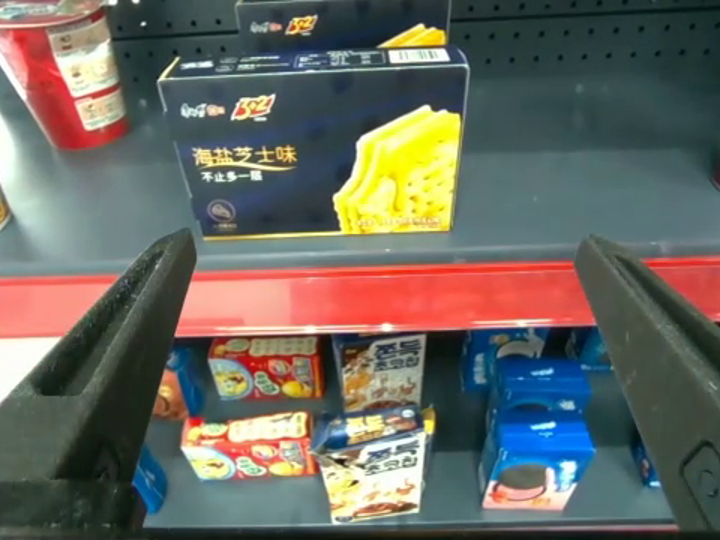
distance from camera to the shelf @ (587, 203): 13.2 in
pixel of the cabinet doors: not visible
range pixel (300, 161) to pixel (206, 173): 2.2 in
